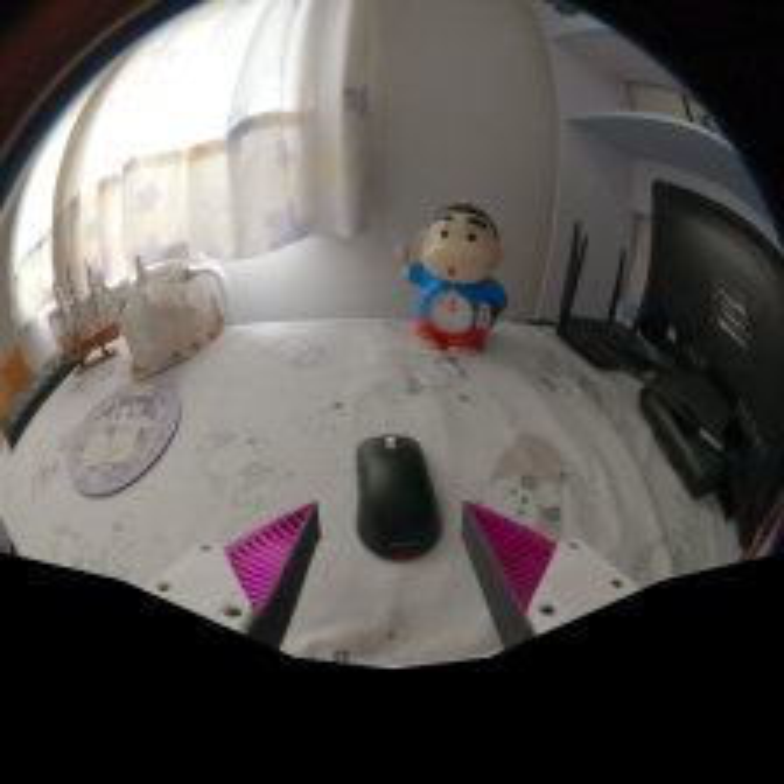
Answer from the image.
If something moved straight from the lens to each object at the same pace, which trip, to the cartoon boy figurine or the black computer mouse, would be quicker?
the black computer mouse
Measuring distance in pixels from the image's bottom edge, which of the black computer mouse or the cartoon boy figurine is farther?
the cartoon boy figurine
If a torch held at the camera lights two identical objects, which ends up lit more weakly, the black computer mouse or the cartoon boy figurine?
the cartoon boy figurine
